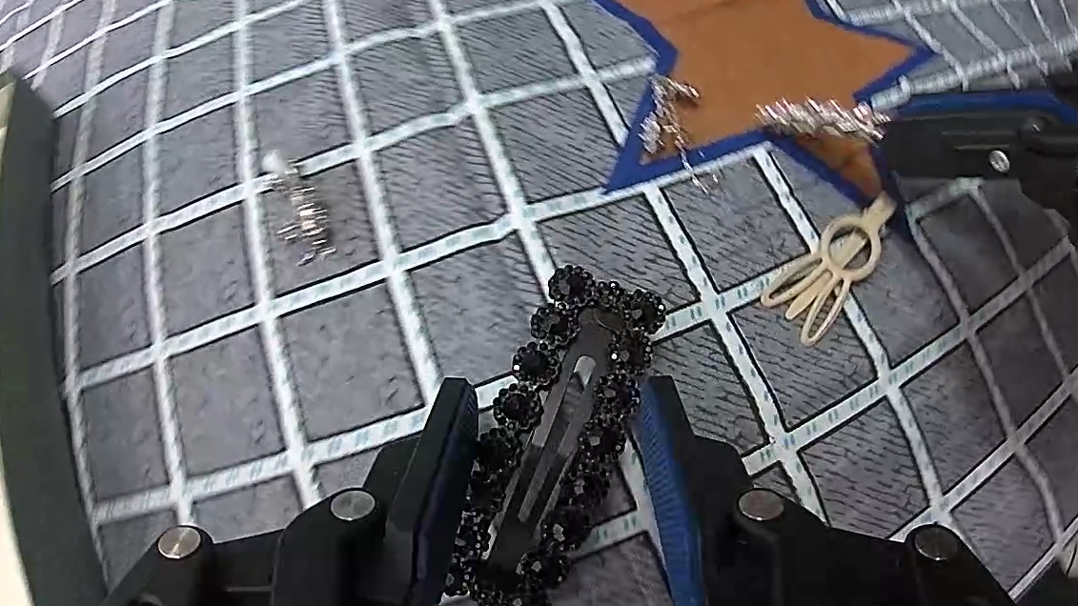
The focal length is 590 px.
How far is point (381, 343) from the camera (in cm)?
14.8
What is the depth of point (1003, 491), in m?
0.131
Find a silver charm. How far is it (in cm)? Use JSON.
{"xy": [305, 225], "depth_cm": 16.3}
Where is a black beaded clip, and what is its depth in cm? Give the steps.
Location: (543, 466)
Edges: (495, 426), (614, 469)
Apparent size = sqrt((614 - 495)**2 + (469 - 426)**2) = 127 px
Real size ~ 2.8 cm
Depth = focal length * real size / apparent size = 590 * 2.8 / 127 = 13.0 cm
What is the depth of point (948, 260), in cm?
16.4
